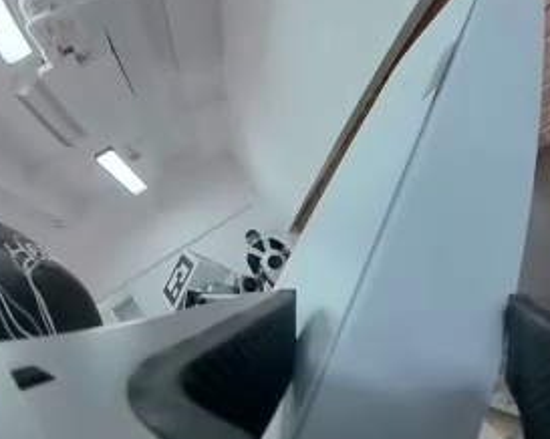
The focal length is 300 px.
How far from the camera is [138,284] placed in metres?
4.83

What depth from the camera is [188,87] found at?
129.10 inches

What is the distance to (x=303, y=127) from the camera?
2.15 meters

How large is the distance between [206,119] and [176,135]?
44.1 cm

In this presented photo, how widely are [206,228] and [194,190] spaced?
0.64 meters

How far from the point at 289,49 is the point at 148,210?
399.5cm

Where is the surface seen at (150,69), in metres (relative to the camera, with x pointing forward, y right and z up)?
(2.798, -1.280, 1.350)

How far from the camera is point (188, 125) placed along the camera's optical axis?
3928mm

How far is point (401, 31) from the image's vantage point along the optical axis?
89.5cm

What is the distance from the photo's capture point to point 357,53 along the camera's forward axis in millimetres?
1175

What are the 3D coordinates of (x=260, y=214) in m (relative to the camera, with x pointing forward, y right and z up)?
(5.011, -0.224, 0.077)

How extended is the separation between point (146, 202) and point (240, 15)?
143.41 inches

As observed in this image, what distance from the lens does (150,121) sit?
3529 millimetres

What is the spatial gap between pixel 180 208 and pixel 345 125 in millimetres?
3906

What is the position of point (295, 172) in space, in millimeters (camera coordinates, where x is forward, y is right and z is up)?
(2879, 177, 438)

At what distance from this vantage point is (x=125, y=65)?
2.63m

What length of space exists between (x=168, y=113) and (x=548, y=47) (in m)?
3.71

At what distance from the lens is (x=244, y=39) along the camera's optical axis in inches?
87.28
